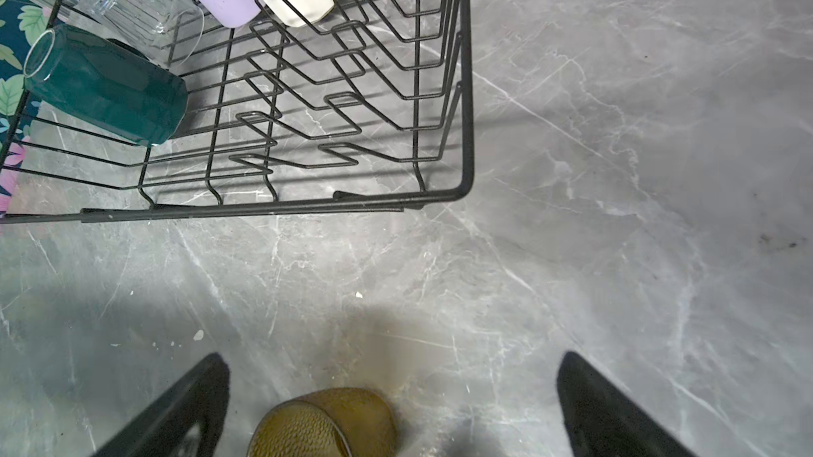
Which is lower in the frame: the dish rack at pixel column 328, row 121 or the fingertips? The fingertips.
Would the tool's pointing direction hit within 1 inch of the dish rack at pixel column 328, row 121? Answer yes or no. No.
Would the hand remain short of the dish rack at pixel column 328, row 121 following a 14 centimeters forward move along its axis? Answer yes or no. Yes.
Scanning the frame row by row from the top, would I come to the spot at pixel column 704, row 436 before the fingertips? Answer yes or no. No.
